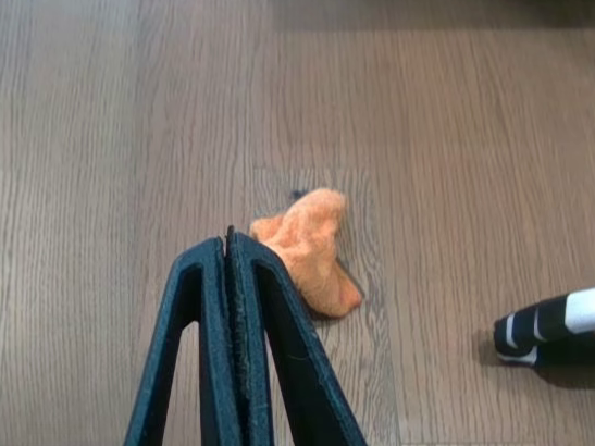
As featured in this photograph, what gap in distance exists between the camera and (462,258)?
30.04 inches

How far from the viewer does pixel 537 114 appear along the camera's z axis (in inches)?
34.01

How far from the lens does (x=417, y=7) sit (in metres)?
0.907

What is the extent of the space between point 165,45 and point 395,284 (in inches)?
15.00

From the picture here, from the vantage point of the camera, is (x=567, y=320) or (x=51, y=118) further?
(x=51, y=118)

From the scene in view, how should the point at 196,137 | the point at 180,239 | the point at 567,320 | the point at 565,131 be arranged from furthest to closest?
the point at 565,131 > the point at 196,137 > the point at 180,239 > the point at 567,320

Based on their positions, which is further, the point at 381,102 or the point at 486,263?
the point at 381,102

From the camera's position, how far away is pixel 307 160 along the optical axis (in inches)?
30.81

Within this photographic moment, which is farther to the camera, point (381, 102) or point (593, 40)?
point (593, 40)

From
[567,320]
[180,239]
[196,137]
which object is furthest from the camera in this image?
[196,137]

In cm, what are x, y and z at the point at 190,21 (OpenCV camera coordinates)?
(-13.2, -24.0, 84.5)

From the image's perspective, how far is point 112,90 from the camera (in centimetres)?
78.5

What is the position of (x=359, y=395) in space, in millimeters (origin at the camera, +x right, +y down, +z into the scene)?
(55, 164, 674)

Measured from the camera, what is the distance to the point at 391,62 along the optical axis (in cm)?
86.3

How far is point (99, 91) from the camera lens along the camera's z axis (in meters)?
0.781

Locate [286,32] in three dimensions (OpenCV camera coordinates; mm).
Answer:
(-19, -225, 859)

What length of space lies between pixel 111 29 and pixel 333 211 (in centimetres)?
35.2

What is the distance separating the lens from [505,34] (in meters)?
0.909

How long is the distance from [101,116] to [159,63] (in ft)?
0.320

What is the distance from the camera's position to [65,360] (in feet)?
2.100

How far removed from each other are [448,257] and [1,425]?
48.0cm

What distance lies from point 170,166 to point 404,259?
26.4cm

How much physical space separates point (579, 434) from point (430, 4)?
1.710 ft
